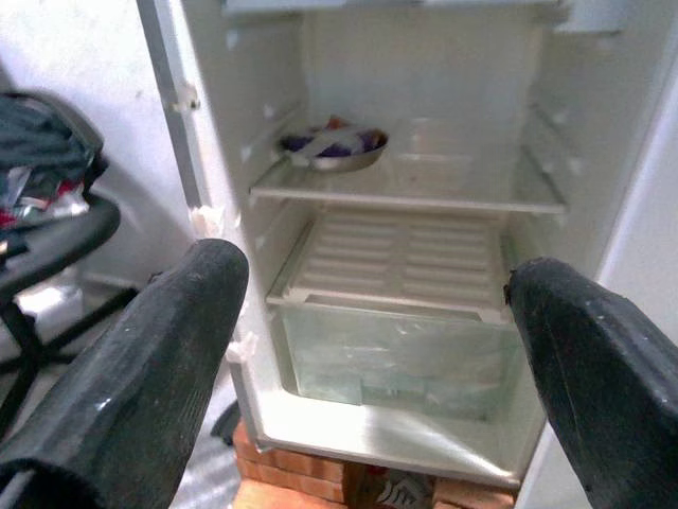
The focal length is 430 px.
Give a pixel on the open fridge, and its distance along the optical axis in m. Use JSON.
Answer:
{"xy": [425, 266], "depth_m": 0.627}

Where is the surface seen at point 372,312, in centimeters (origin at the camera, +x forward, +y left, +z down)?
(59.1, -4.9, 8.8)

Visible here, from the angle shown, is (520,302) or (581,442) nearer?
(581,442)

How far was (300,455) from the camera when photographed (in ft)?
2.342

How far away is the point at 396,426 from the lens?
681mm

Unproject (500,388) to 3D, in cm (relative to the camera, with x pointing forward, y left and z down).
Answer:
(63.4, -24.6, 20.9)

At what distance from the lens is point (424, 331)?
0.598m

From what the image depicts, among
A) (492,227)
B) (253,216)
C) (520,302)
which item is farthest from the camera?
(492,227)

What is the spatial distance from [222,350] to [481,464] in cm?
65.1

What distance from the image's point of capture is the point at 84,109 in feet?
3.303

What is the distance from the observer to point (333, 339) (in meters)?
0.648

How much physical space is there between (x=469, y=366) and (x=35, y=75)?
3.736 feet

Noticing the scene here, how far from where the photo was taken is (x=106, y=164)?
100.1cm

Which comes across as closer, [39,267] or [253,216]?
[253,216]

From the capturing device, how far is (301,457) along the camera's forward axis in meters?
0.717

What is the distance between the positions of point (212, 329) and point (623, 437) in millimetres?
70

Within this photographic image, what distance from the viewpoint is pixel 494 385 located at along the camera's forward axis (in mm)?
634

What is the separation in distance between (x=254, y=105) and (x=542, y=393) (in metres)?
0.505
